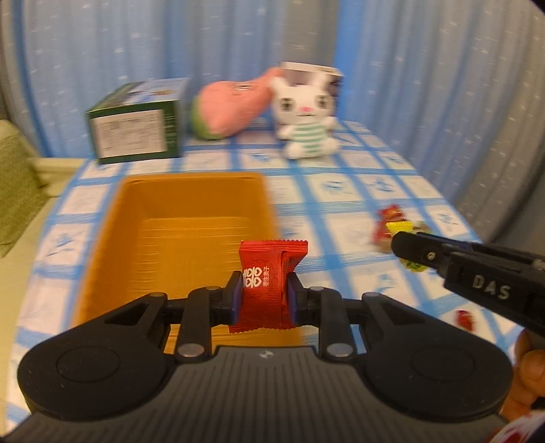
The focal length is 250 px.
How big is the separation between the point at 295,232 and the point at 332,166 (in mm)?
218

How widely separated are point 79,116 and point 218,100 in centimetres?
78.5

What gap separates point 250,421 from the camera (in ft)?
0.12

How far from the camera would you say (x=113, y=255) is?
26.0 cm

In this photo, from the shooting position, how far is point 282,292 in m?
0.13

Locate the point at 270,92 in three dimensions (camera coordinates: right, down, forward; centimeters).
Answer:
(1.1, -27.7, 52.6)

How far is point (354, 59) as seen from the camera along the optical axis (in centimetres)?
66.6

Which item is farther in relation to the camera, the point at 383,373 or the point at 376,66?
the point at 376,66

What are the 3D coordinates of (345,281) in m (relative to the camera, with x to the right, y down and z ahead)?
(0.106, 0.087, 0.318)

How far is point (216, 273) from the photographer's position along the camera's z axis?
31.3 cm

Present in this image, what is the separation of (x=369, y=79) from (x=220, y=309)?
2.784 ft

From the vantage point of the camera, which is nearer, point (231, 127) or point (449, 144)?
point (231, 127)

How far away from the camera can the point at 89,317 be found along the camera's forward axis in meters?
0.19

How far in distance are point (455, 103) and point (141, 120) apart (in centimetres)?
101.2

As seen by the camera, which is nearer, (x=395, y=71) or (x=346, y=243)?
(x=346, y=243)

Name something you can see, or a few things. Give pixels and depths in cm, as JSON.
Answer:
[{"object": "pink plush", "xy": [232, 102], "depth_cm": 52.0}, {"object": "white bunny toy", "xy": [307, 119], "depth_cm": 48.7}, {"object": "small red candy", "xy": [465, 319], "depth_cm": 25.3}, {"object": "red candy packet", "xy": [267, 285], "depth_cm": 13.7}, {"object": "orange tray", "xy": [129, 211], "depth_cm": 32.3}, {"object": "green box", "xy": [136, 131], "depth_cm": 44.8}]

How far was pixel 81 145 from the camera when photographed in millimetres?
916

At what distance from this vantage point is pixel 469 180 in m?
0.90
